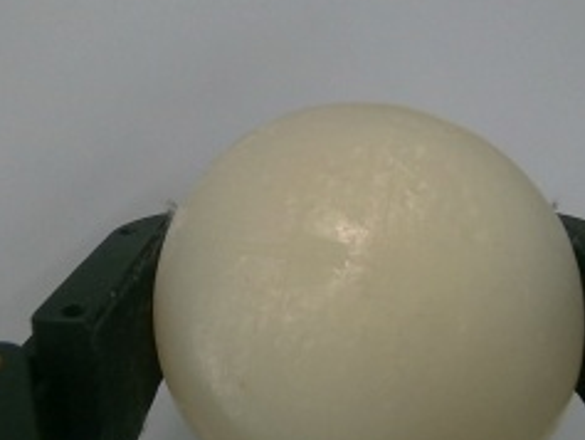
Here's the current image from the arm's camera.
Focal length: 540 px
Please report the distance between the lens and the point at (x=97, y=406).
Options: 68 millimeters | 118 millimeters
68 millimeters
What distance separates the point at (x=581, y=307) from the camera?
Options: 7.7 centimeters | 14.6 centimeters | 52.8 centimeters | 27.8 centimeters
7.7 centimeters
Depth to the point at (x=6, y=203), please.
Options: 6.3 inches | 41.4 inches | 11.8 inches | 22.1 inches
6.3 inches
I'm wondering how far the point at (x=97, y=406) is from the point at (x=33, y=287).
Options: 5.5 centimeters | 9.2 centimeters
9.2 centimeters
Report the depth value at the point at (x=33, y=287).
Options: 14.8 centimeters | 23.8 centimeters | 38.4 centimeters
14.8 centimeters
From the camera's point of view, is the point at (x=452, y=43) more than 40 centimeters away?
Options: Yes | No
No
